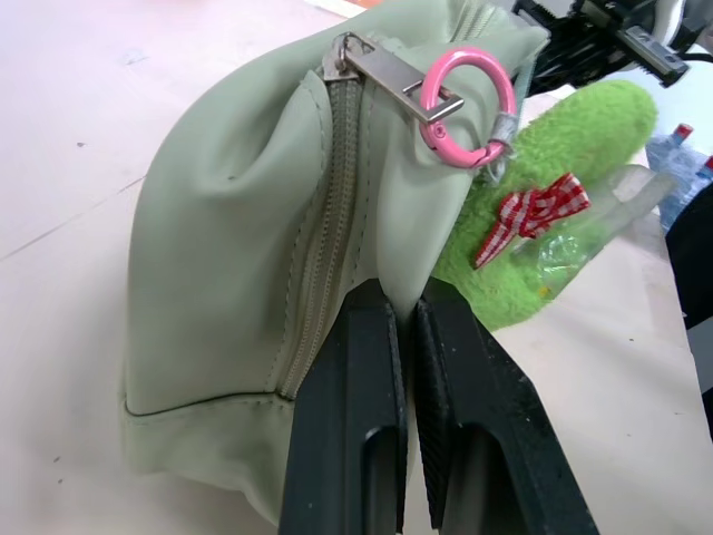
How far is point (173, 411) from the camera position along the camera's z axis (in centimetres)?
11.5

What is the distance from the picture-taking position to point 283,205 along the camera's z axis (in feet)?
0.312

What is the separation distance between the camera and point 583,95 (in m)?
0.103

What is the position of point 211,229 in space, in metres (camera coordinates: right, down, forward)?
(-0.032, -0.008, 0.092)

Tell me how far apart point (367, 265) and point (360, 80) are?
0.041 m

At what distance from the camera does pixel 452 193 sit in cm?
8.6

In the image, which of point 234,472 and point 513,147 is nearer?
point 513,147

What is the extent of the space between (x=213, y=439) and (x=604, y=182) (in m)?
0.125

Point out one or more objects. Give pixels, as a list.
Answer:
- pink ring (467, 109)

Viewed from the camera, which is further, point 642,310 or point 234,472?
point 642,310

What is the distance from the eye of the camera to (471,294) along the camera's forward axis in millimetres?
111

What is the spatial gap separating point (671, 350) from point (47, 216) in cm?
39.5

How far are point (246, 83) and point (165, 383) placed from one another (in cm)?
7.6

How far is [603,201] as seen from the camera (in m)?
0.113

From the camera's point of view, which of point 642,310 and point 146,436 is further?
point 642,310

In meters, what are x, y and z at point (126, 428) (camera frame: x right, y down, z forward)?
(-0.067, 0.046, 0.122)

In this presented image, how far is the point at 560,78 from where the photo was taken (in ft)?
0.897

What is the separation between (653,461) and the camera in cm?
22.0
